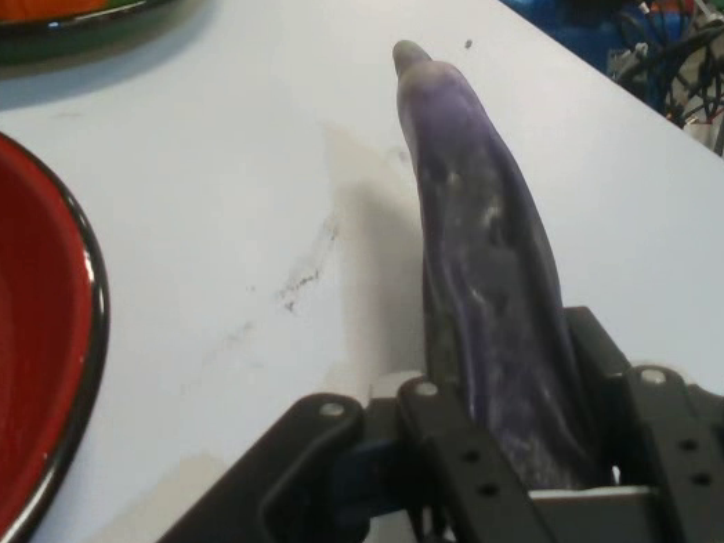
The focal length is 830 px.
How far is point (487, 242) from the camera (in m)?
0.188
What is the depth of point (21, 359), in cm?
21.9
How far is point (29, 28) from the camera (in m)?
0.318
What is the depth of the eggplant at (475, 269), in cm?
18.4
